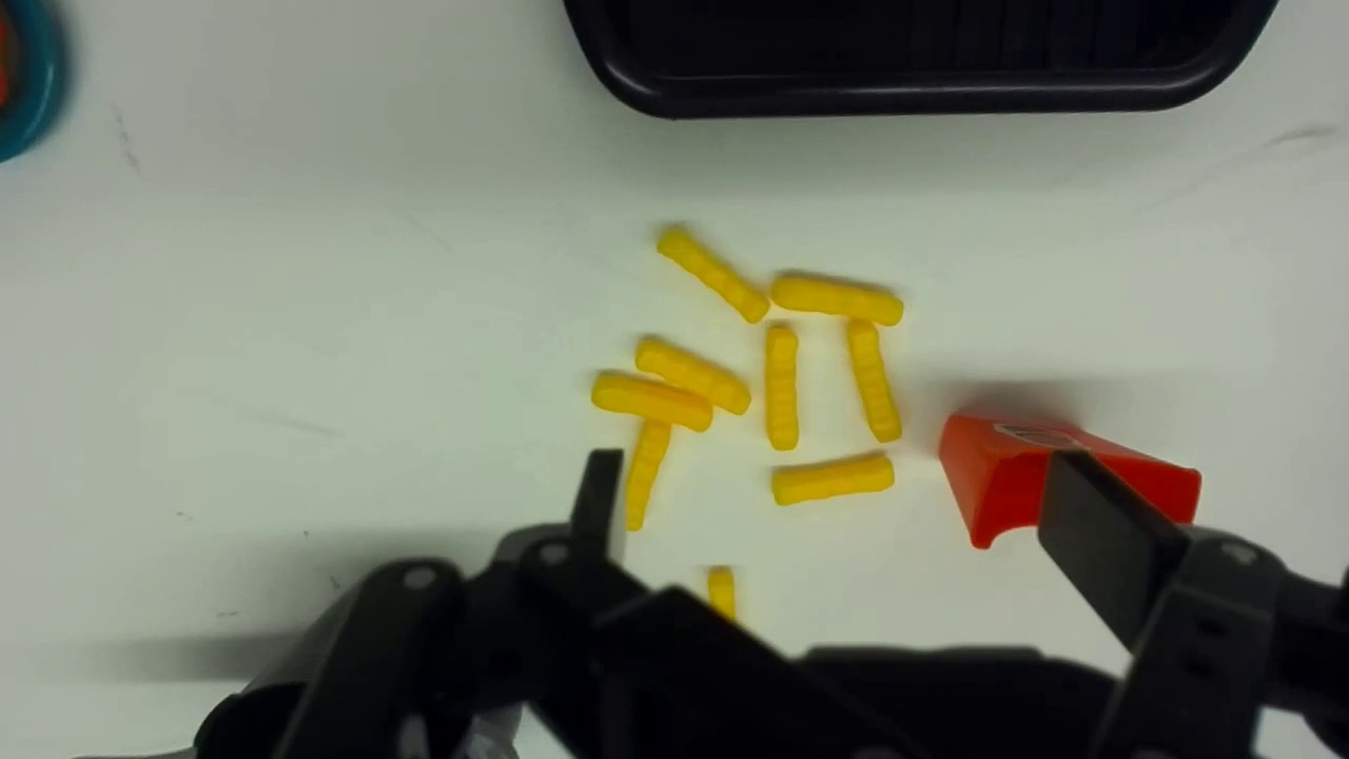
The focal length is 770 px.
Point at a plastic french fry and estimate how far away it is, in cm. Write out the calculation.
Location: (681, 249)
Endpoints: (662, 233), (765, 314)
Span in the image = √((765 - 662)² + (314 - 233)²) = 131 px
Actual span ≈ 5.4 cm
Depth = focal length × actual span / span in the image = 770 × 5.4 / 131 = 31.7 cm
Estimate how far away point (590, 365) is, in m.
0.339
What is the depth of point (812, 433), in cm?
34.4
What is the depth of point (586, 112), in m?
0.309
